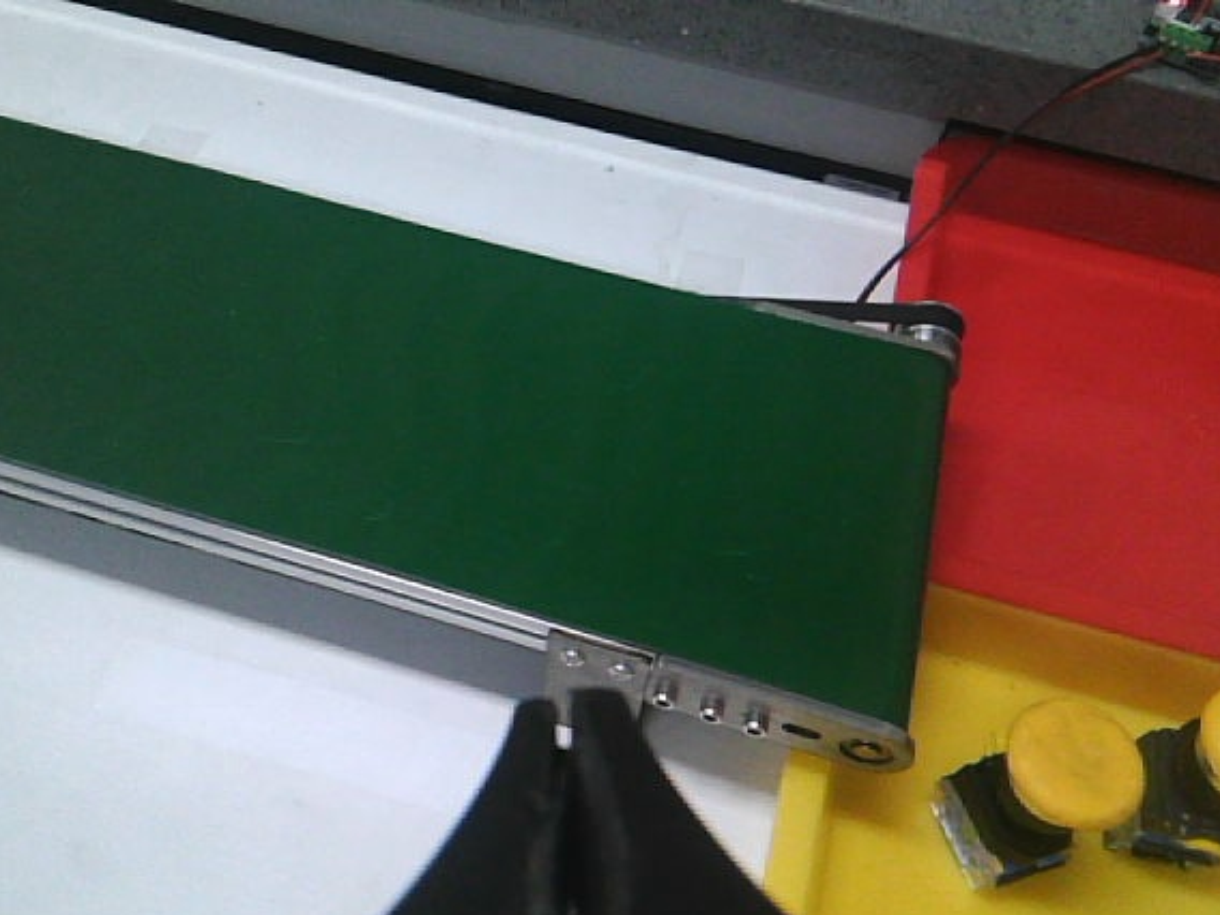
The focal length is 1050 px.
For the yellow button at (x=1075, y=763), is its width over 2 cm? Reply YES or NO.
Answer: YES.
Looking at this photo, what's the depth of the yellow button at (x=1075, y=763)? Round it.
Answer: Measured from the camera, the yellow button at (x=1075, y=763) is 30 cm away.
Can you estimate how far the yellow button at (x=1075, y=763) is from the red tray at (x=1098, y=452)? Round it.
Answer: The estimated distance from the yellow button at (x=1075, y=763) to the red tray at (x=1098, y=452) is 20 cm.
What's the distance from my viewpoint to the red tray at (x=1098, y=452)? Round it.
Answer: The camera is separated from the red tray at (x=1098, y=452) by 45 cm.
